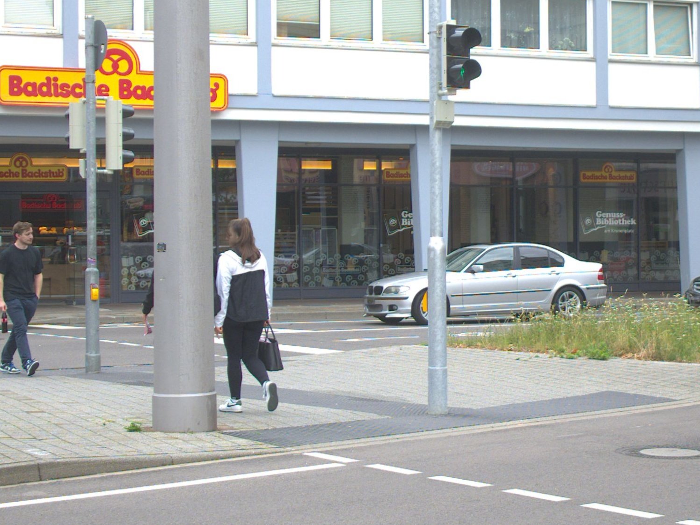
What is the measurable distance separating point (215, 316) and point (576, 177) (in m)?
29.5

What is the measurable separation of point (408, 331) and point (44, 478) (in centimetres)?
1515

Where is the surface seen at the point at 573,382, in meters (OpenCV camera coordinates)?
(2.27, 1.21, 16.24)

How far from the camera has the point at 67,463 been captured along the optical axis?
10.4 metres

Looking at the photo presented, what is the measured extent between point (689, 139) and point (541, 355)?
18521 mm

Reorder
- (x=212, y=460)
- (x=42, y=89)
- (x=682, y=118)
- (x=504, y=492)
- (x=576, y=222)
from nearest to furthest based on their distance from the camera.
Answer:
(x=504, y=492) → (x=212, y=460) → (x=42, y=89) → (x=682, y=118) → (x=576, y=222)

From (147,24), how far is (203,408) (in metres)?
19.9

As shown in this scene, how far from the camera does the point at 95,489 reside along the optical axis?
32.9 ft

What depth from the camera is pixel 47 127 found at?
101 feet

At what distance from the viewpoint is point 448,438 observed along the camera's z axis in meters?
12.3

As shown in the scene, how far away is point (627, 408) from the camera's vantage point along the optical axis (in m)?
14.1

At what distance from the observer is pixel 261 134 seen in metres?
32.4

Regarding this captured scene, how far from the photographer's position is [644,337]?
18.5 meters

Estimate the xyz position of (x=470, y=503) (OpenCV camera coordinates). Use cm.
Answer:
(70, 140, 936)

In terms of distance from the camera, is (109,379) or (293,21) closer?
(109,379)

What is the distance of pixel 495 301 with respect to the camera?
1088 inches

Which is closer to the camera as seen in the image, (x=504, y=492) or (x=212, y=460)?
(x=504, y=492)

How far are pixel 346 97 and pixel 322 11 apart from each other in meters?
1.80

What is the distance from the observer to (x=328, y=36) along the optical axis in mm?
35472

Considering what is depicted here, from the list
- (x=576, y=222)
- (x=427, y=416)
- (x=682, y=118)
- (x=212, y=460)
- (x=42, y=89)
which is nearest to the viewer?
(x=212, y=460)

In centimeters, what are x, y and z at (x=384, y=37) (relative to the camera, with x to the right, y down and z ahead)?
(72, -461, 3306)

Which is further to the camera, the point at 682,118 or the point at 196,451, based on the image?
the point at 682,118

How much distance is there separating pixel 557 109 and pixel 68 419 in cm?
2249
